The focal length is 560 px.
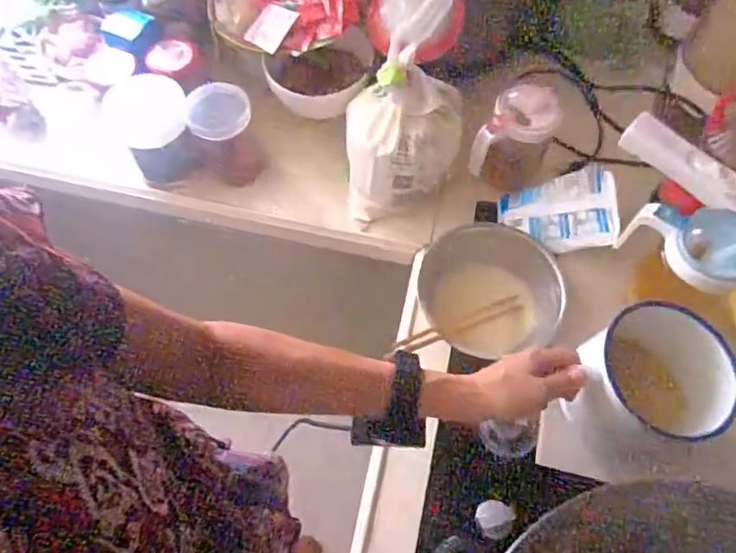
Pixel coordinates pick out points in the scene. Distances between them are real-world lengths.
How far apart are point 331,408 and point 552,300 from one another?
1.105ft

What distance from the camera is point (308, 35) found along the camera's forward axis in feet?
2.235

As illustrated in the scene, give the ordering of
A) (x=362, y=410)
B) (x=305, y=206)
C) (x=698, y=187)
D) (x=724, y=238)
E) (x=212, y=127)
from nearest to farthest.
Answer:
(x=362, y=410), (x=724, y=238), (x=698, y=187), (x=212, y=127), (x=305, y=206)

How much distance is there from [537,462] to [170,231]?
56.7cm

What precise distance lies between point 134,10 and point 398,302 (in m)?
0.527

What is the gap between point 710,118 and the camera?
0.728 m

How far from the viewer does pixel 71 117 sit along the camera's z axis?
2.571 ft

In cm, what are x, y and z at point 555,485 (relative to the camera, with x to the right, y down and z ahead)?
(19.1, 21.3, 57.3)

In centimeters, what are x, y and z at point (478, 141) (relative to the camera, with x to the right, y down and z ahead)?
(13.6, -16.6, 69.2)

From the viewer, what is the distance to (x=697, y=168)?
24.23 inches

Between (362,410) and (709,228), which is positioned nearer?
(362,410)

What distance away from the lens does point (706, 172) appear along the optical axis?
0.613 metres

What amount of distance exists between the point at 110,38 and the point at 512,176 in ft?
1.886

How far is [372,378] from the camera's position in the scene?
478 millimetres

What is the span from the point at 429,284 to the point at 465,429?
7.98 inches

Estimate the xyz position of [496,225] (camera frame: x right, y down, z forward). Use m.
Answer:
(0.160, -0.063, 0.699)

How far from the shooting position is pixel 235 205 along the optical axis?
2.543 feet

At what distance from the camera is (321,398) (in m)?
0.475

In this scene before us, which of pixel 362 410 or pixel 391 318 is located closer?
pixel 362 410

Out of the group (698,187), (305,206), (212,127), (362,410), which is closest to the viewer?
(362,410)

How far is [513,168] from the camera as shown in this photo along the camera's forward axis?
72.4 cm

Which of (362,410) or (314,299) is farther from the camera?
(314,299)

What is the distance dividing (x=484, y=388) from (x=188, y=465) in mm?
247
